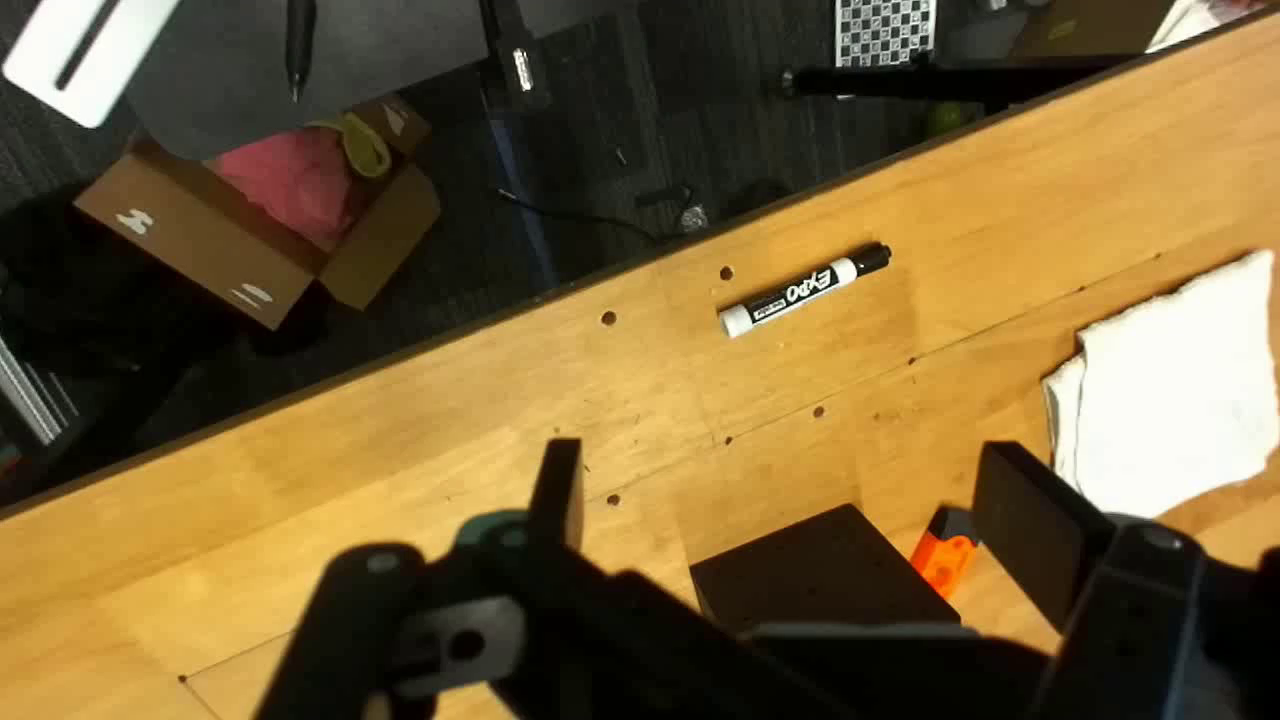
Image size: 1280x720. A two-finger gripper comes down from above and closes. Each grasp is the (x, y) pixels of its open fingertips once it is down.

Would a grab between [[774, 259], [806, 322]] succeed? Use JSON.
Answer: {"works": true}

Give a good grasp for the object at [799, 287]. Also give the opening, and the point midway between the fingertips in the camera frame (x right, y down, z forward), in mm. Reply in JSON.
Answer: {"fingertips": [[796, 256], [811, 310]], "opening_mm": 40, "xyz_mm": [106, -52, 481]}

